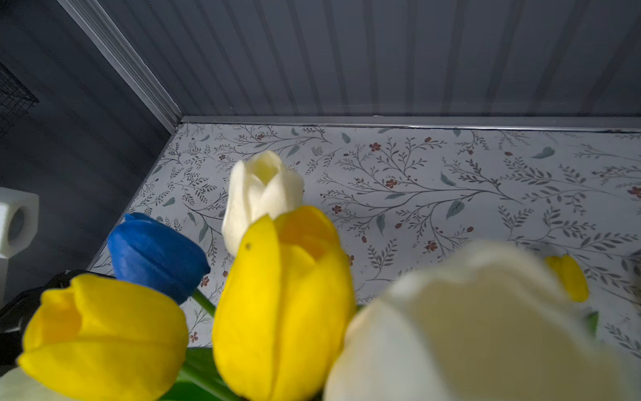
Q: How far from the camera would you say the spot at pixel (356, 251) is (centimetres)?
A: Somewhere near 39.8 centimetres.
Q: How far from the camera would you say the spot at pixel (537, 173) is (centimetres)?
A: Somewhere near 39.2 centimetres.
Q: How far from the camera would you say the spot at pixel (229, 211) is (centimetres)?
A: Somewhere near 9.1 centimetres.
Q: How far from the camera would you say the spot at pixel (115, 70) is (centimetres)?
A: Somewhere near 57.2 centimetres.
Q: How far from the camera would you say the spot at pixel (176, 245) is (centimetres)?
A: Somewhere near 11.3 centimetres.
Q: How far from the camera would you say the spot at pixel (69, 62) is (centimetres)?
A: Somewhere near 49.1 centimetres.
